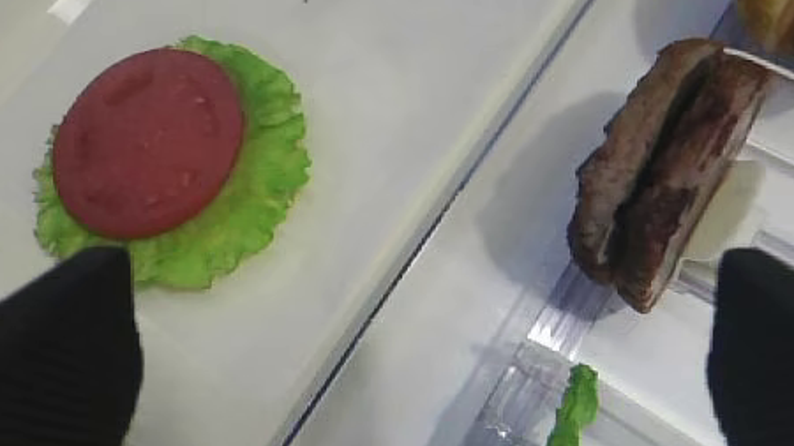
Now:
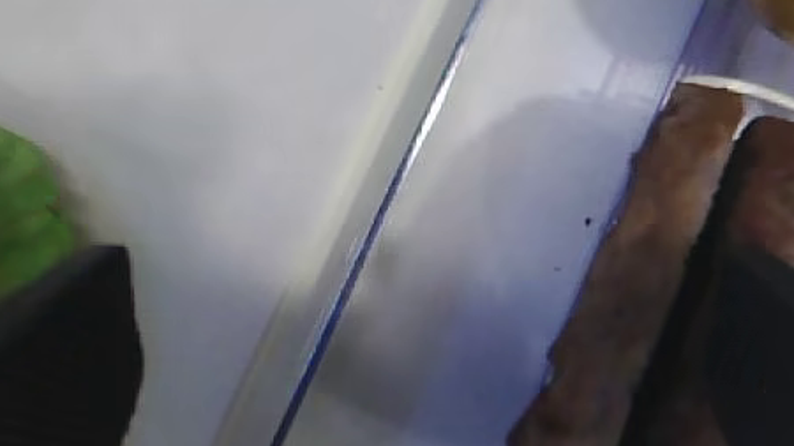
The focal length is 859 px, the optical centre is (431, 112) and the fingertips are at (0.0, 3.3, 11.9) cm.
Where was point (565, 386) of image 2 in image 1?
[611, 139]
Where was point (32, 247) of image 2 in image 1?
[280, 129]
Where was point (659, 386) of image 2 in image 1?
[661, 143]
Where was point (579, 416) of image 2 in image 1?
[618, 152]
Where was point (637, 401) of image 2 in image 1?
[648, 148]
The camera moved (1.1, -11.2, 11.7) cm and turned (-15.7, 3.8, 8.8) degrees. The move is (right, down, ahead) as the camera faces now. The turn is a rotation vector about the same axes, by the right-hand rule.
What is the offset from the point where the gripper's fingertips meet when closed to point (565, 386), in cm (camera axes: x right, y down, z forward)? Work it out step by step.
In image 1: (611, 139)
Lens distortion: small
Without the rotation = (611, 139) rotated by (15.7, -3.8, -8.8) degrees = (541, -123)
Disparity in y = -123 - 386 = -509 px
Pixels from centre = -123 - 112 = -235 px
Depth = (focal length * move down - pixels from centre * move ahead) / disparity = (859 * (-11.2) - (-235) * 11.7) / (-509) = (-9620.8 - (-2749.5)) / (-509) = -6871.3 / (-509) = 13.5 cm
Right of the camera = (x - centre x) * depth / focal length = (565 - 431) * 13.5 / 859 = 2.1 cm
Down from the camera = (y - centre y) * depth / focal length = (386 - 112) * 13.5 / 859 = 4.3 cm
From the fingertips = (right, down, depth) - fingertips = (2.1, 4.3, 13.5) - (0.0, 3.3, 11.9) = (2.1, 1.0, 1.6) cm
Between the fingers? maybe
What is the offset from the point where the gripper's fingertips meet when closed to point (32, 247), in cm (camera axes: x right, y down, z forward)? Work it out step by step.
In image 1: (280, 129)
Lens distortion: small
Without the rotation = (280, 129) rotated by (15.7, -3.8, -8.8) degrees = (201, -83)
Disparity in y = -83 - 247 = -330 px
Pixels from centre = -83 - 112 = -195 px
Depth = (focal length * move down - pixels from centre * move ahead) / disparity = (859 * (-11.2) - (-195) * 11.7) / (-330) = (-9620.8 - (-2281.5)) / (-330) = -7339.3 / (-330) = 22.2 cm
Right of the camera = (x - centre x) * depth / focal length = (32 - 431) * 22.2 / 859 = -10.3 cm
Down from the camera = (y - centre y) * depth / focal length = (247 - 112) * 22.2 / 859 = 3.5 cm
From the fingertips = (right, down, depth) - fingertips = (-10.3, 3.5, 22.2) - (0.0, 3.3, 11.9) = (-10.3, 0.2, 10.3) cm
Between the fingers? no
